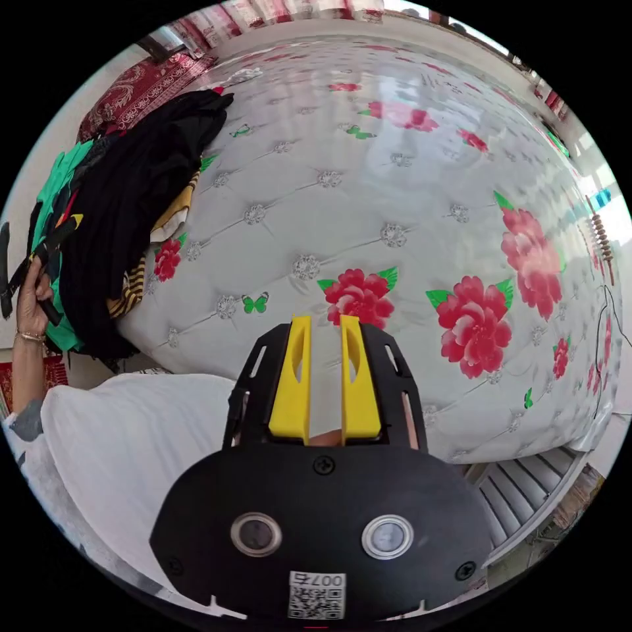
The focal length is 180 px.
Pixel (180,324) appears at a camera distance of 11.8 in.
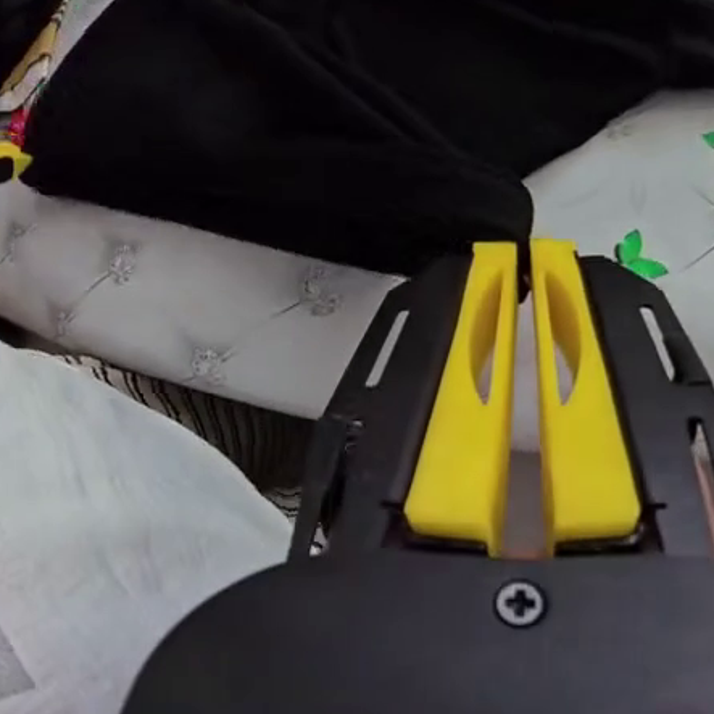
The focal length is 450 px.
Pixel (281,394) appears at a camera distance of 16.2 in.
